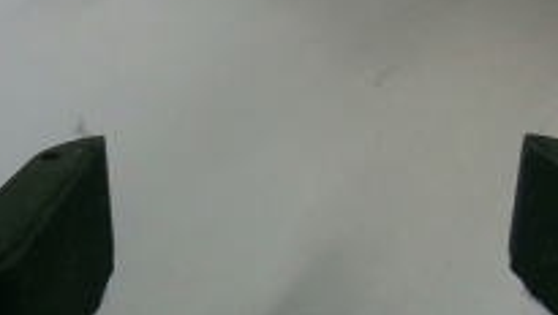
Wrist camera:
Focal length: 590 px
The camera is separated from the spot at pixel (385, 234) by 0.17 m.
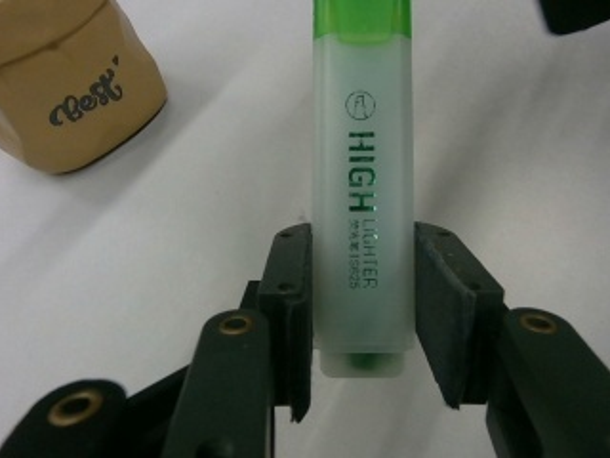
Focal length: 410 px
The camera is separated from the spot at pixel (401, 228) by 0.08 m.
